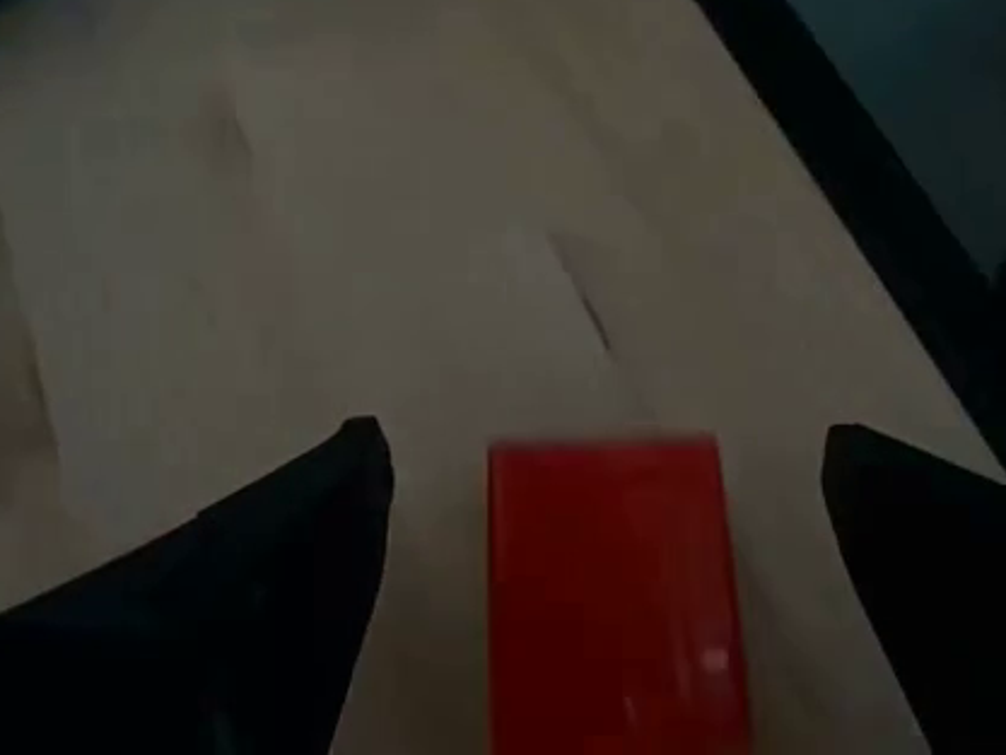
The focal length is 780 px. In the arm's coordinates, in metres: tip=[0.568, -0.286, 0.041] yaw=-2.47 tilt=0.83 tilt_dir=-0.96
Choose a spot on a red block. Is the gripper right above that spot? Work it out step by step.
Red block: pixel (613, 587)
Where the gripper would land: (622, 464)
Offset right in the image ≈ -0.003 m
Offset up in the image ≈ -0.018 m
Image right, in the arm's axes = (cos(yaw), sin(yaw)) = (cos(-2.47), sin(-2.47)) = (-0.783, -0.622)
Image up, in the arm's axes = (-sin(yaw), cos(yaw)) = (0.622, -0.783)
Move = offset right · image right + offset up · image up = -0.003 · (-0.783, -0.622) + (-0.018) · (0.622, -0.783) = (-0.009, 0.016) m
New position = tip + move = (0.568, -0.286) + (-0.009, 0.016) = (0.559, -0.270) m
Length of the move = √((-0.009)² + 0.016²) = 0.018 m
Lined up (within 0.02 m)? 0.018 < 0.02, so yes
